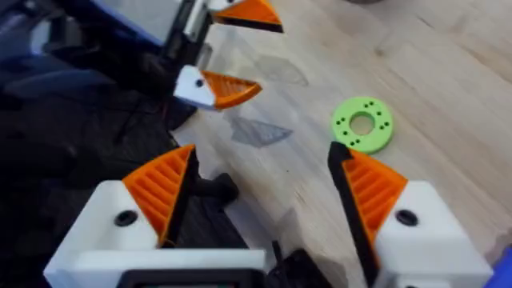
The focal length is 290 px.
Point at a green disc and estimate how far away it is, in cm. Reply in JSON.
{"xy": [369, 107], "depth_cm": 44.1}
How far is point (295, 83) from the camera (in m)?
0.502
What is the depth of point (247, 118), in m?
0.511
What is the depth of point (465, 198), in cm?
39.8
